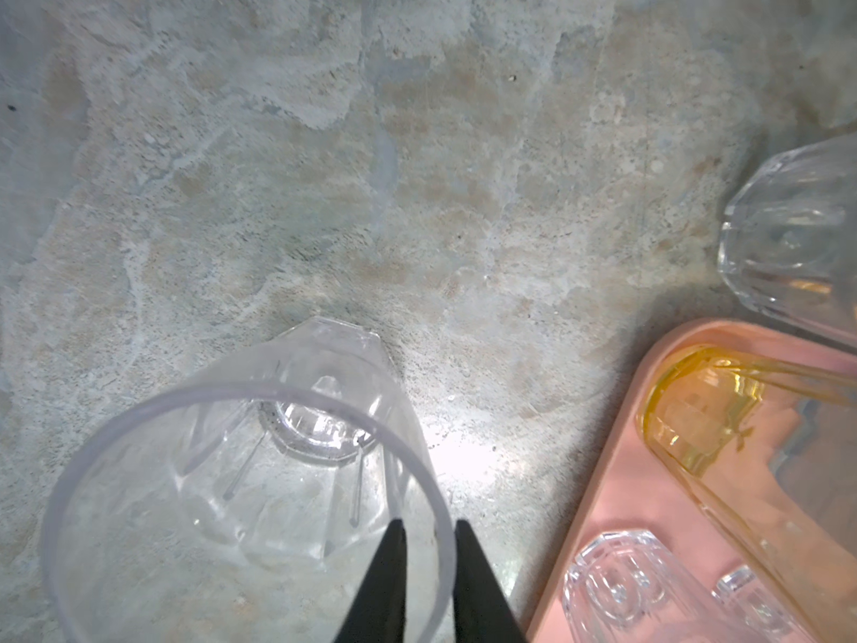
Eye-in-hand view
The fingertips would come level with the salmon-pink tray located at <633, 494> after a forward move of 7.0 centimeters.
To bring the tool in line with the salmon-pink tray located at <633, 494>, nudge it right.
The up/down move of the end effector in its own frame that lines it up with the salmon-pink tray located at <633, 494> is 7.1 centimeters down.
